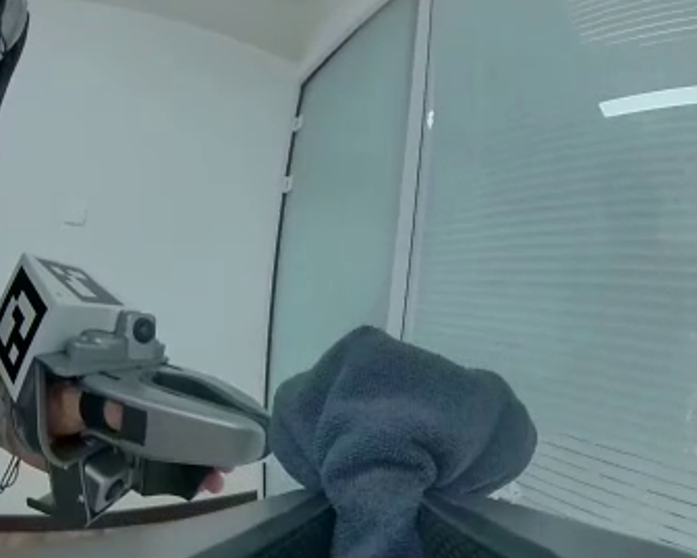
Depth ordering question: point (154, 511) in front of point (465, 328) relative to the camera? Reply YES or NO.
NO.
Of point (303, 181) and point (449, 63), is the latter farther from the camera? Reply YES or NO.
NO.
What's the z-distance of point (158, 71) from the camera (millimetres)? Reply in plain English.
Point (158, 71) sits 1285 millimeters from the camera.
